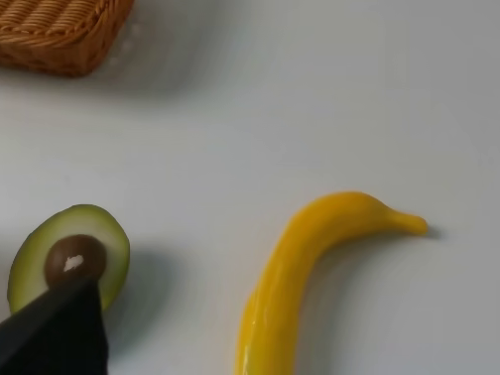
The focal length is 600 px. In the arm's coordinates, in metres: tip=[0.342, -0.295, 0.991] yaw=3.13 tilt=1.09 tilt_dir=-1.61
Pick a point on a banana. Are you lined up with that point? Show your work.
Banana: pixel (337, 218)
Spot straight below the gripper: below the image
Offset right in the image ≈ 0.034 m
Offset up in the image ≈ 0.163 m
Image right, in the arm's axes = (cos(yaw), sin(yaw)) = (cos(3.13), sin(3.13)) = (-1.000, 0.012)
Image up, in the arm's axes = (-sin(yaw), cos(yaw)) = (-0.012, -1.000)
Move = offset right · image right + offset up · image up = 0.034 · (-1.000, 0.012) + 0.163 · (-0.012, -1.000) = (-0.036, -0.163) m
Target = tip + move = (0.342, -0.295) + (-0.036, -0.163) = (0.306, -0.458) m
Length of the move = √((-0.036)² + (-0.163)²) = 0.167 m
Lined up (within 0.02 m)? 0.167 ≥ 0.02, so no
